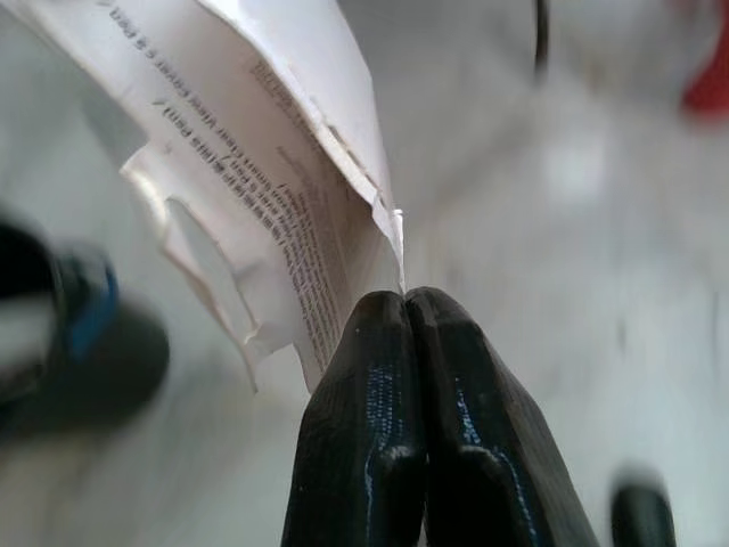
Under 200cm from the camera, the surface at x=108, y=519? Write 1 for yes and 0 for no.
1
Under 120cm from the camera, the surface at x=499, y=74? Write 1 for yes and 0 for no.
1
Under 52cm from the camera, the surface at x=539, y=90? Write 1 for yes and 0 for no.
0
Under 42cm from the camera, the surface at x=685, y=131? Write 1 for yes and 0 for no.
0
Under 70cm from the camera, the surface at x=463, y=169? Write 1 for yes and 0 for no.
0
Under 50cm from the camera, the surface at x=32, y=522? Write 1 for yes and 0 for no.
0
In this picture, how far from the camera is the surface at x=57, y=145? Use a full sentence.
The surface at x=57, y=145 lies at roughly 102.7cm from the camera.
